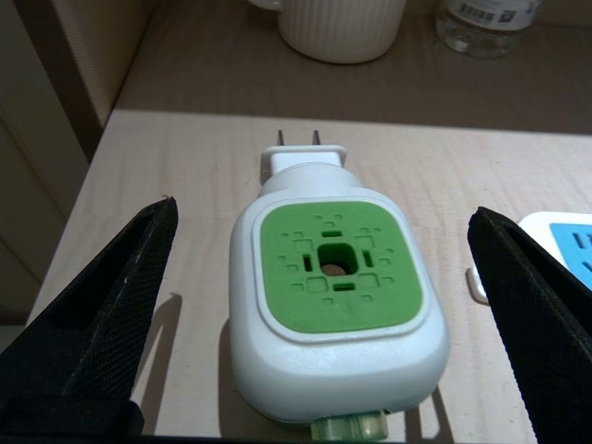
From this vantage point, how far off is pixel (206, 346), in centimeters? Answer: 15.8 cm
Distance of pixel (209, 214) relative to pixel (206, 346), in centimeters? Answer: 6.7 cm
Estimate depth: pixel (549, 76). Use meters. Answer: 0.300 m
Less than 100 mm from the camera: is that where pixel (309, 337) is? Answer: Yes
